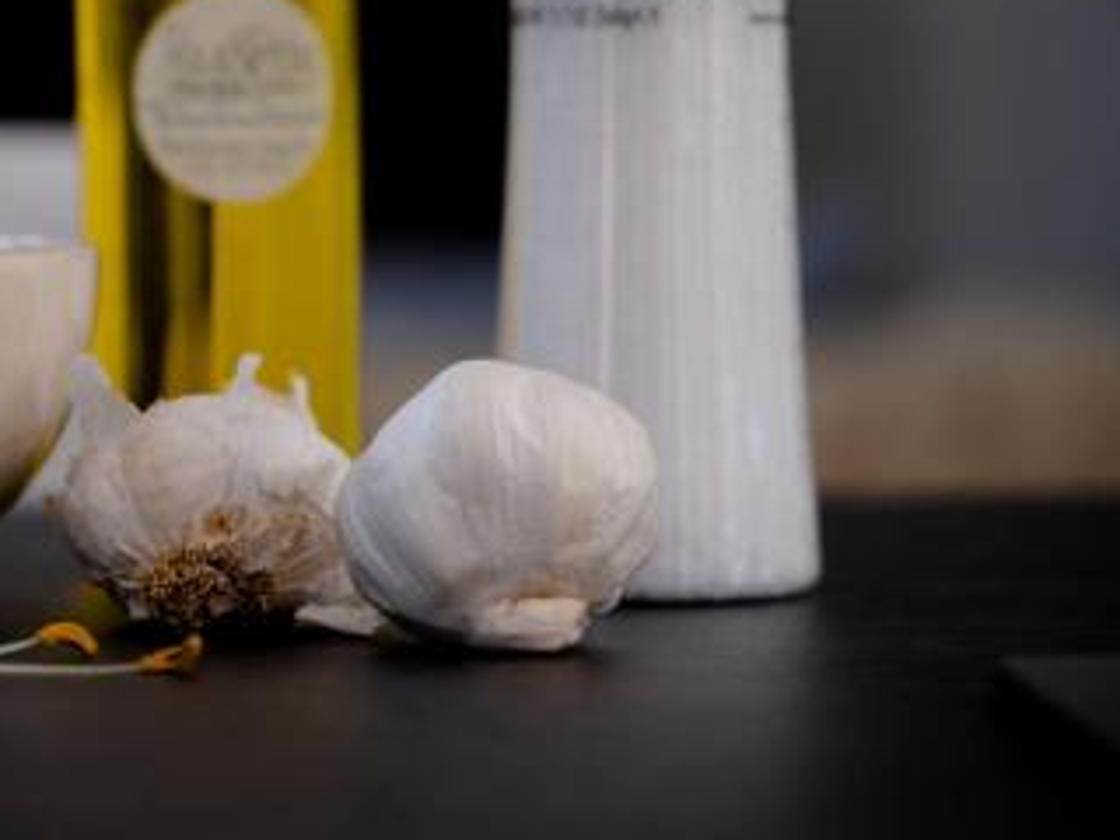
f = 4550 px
(1) How far is the white garlic bulb at x=208, y=505 from where the picture was taken?
Solution: It's roughly 78.4 centimeters from the lens.
(2) Estimate the white garlic bulb at x=208, y=505's real width, not how big it looks in the image.
Solution: Something like 4.8 centimeters.
(3) what is distance of the round paper label at x=232, y=92 to the camera
Solution: About 89.3 centimeters.
(4) Based on this photo, what's the distance between the white garlic bulb at x=208, y=505 and the round paper label at x=232, y=92?
Solution: Estimated: 13.2 centimeters.
